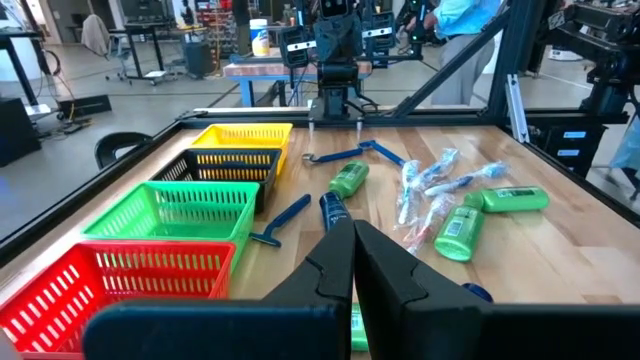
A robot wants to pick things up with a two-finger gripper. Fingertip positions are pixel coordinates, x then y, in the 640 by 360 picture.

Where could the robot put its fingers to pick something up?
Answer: [[433, 228], [488, 244]]

